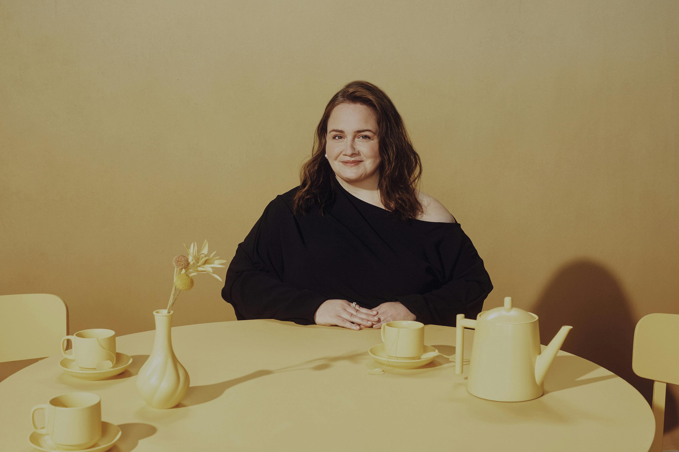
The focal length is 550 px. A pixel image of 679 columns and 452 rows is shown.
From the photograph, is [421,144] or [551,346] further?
[421,144]

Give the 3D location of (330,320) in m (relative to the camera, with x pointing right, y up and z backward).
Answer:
(-0.03, -0.26, -1.53)

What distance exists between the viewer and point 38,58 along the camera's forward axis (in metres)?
2.62

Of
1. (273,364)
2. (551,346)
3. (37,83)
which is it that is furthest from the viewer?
(37,83)

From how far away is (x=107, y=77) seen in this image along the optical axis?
2672 mm

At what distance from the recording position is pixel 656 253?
2.81 metres

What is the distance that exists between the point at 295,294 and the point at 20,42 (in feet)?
6.47

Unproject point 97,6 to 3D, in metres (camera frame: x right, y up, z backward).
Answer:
(-1.16, 1.05, -2.65)

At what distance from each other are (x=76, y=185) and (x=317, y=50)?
135cm

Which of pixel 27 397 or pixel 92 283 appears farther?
pixel 92 283

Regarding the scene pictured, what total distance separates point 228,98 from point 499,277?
1647 mm

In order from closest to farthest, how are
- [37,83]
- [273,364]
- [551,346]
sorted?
[551,346] → [273,364] → [37,83]

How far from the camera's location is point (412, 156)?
2.11m

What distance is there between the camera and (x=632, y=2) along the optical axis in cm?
276

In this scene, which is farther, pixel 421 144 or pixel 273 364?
pixel 421 144

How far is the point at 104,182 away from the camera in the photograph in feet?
8.94

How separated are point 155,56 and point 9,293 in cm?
134

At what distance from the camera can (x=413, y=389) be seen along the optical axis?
1.03m

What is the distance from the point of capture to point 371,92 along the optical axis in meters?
2.02

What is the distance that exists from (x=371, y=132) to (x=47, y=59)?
1.68 meters

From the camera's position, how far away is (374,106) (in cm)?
202

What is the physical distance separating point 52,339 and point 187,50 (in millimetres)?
1612

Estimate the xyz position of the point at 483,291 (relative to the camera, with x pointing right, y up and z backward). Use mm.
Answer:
(485, -222, -1874)
